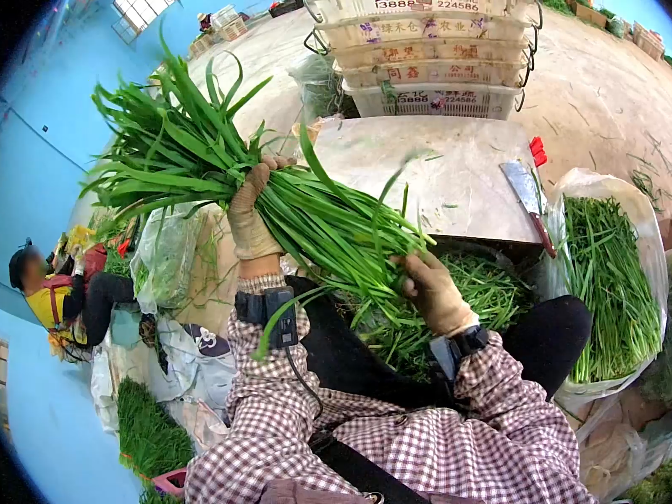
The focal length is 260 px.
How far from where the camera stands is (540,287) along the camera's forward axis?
1.722ft

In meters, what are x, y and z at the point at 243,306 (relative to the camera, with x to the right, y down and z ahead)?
(-0.113, 0.065, 0.297)

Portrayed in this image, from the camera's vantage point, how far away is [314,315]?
616 mm

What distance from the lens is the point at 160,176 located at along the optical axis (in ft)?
0.691

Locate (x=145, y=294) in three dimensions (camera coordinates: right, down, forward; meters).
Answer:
(-0.875, 0.184, 0.930)

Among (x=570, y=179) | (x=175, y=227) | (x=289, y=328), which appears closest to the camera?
(x=289, y=328)

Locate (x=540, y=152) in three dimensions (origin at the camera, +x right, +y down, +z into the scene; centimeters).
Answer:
(57.8, -29.4, 52.5)

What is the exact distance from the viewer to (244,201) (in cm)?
25.1

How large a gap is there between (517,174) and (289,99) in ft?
5.059

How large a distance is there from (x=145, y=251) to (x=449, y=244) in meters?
1.149

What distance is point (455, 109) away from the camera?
0.791 meters

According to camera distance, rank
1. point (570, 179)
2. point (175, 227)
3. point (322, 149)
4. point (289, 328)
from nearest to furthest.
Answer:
point (289, 328), point (570, 179), point (322, 149), point (175, 227)

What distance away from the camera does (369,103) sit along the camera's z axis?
849 millimetres

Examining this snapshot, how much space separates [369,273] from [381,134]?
0.562 meters

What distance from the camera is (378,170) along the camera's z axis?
684 mm

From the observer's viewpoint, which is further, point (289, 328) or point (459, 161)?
point (459, 161)

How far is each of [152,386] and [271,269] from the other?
1511 millimetres

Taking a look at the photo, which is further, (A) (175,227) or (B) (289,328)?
(A) (175,227)

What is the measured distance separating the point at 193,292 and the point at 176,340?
0.289m

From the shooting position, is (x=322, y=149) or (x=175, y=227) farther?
(x=175, y=227)

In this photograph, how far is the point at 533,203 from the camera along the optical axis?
493mm

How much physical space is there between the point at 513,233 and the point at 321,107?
42.08 inches

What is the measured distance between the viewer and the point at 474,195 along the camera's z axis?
562mm
